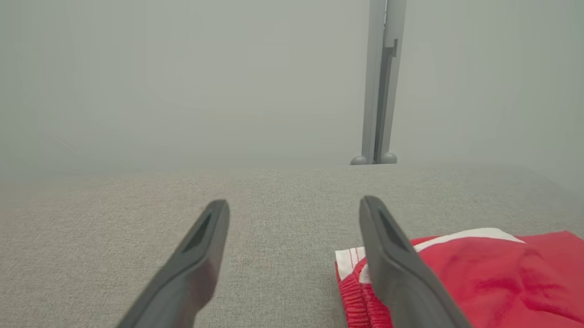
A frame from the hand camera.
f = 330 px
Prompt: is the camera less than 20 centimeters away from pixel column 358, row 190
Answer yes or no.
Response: no

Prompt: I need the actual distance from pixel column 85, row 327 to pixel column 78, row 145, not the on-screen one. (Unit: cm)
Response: It comes to 60.5 centimeters.

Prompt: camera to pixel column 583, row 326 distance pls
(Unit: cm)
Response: 18.2 centimeters or so.

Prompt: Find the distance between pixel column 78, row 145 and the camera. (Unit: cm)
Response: Approximately 72.0 centimeters.

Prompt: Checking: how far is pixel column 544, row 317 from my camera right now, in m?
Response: The camera is 0.194 meters from pixel column 544, row 317.

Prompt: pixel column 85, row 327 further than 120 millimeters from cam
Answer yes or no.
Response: yes

